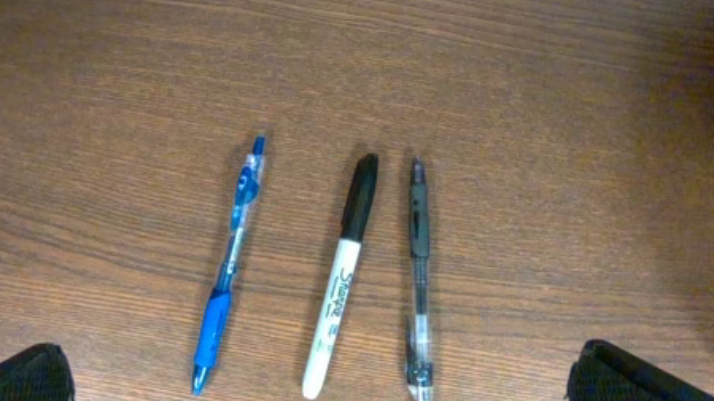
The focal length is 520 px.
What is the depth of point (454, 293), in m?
0.288
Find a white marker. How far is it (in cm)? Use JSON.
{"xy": [364, 179], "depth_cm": 28.8}
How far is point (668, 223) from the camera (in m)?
0.294
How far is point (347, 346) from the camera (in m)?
0.283
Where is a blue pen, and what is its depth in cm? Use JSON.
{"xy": [248, 186], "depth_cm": 28.6}
